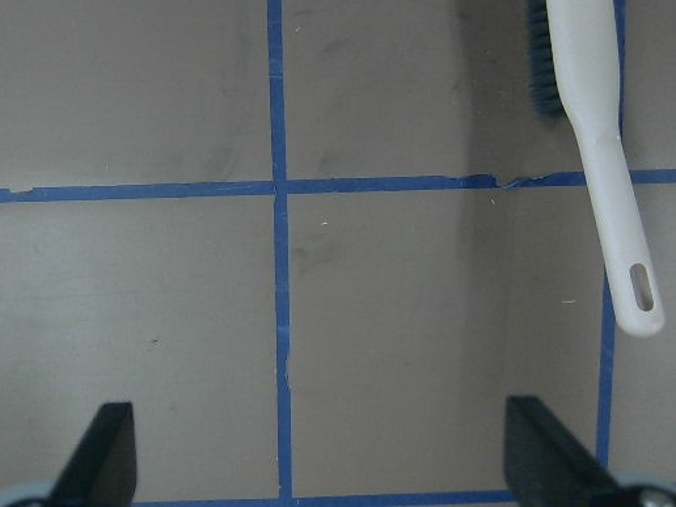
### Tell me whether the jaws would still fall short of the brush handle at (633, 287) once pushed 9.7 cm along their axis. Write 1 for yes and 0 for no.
1

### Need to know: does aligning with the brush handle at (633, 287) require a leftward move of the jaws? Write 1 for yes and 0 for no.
0

